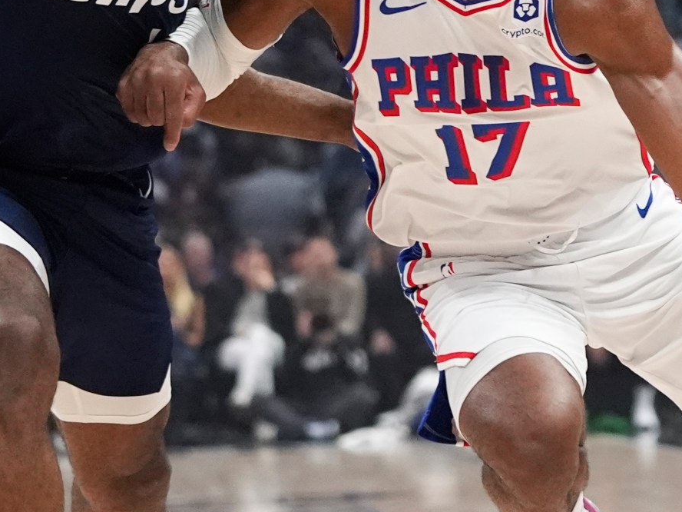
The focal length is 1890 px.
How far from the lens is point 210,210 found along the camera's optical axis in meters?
18.4

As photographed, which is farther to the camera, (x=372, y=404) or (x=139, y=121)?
(x=372, y=404)

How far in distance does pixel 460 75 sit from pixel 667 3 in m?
17.5

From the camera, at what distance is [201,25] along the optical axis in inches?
157

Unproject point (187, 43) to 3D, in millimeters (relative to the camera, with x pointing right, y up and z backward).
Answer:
(-320, 441, -3918)

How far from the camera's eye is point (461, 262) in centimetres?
410

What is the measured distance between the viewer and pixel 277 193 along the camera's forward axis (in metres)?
17.4

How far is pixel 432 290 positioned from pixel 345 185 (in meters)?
14.0

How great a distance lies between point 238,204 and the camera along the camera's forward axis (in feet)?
57.6

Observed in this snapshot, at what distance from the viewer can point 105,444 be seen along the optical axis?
12.8 feet

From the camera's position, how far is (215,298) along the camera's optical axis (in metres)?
14.0

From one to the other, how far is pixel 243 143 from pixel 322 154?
35.2 inches

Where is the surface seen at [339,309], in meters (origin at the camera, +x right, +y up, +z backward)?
(-0.01, -0.40, -14.05)

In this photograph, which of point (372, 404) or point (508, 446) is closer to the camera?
point (508, 446)

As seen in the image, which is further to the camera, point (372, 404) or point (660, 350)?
point (372, 404)

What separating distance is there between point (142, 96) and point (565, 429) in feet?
3.43

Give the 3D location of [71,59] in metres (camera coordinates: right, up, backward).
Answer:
(-0.53, 0.39, -3.75)

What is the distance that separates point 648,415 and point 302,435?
2.61 meters

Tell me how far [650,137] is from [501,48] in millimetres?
407

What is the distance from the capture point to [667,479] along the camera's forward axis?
9.96 metres

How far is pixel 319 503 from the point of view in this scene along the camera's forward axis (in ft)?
30.9
